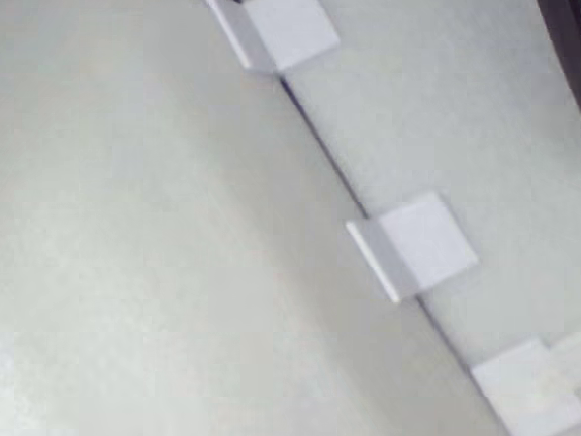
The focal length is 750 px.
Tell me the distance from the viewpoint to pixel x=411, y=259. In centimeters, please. 61.4 cm, roughly.
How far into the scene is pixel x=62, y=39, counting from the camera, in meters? Looks like 0.519 m.
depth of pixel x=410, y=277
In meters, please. Close to 0.606 m.
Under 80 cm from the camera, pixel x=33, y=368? Yes.
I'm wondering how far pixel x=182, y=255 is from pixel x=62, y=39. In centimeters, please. Just about 17.9 cm.
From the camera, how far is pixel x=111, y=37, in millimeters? Roughly 545 mm from the viewpoint.
